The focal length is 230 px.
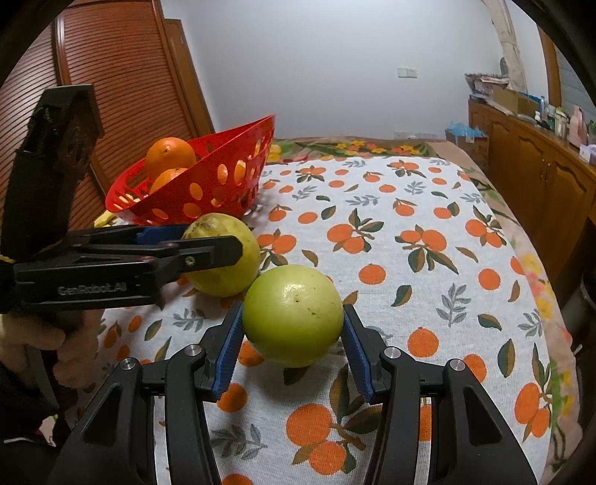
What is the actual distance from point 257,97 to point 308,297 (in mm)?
2302

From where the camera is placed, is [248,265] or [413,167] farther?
[413,167]

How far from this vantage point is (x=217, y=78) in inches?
68.96

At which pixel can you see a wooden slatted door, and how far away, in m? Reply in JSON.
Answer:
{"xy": [123, 93], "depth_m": 0.677}

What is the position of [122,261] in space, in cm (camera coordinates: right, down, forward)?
(-7.0, 0.6, 7.6)

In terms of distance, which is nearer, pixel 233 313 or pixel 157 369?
pixel 157 369

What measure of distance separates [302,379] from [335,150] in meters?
1.226

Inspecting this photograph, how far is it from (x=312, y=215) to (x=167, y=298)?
173 millimetres

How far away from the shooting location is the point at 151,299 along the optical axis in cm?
8.3

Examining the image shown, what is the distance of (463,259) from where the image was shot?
0.491ft

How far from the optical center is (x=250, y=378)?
12.6 cm

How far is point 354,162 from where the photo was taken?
32.7 centimetres

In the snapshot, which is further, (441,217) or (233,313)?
(441,217)

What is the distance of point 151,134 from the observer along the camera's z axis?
91.0 cm

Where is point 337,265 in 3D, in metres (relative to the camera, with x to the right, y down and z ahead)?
(0.037, 0.015, 0.183)

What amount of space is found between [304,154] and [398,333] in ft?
3.982

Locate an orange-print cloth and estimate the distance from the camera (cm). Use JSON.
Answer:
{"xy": [409, 243], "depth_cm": 18.0}

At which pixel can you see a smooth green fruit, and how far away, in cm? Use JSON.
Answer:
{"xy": [292, 315], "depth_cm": 8.7}

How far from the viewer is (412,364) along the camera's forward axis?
6.7 centimetres

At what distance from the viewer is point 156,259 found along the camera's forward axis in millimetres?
86
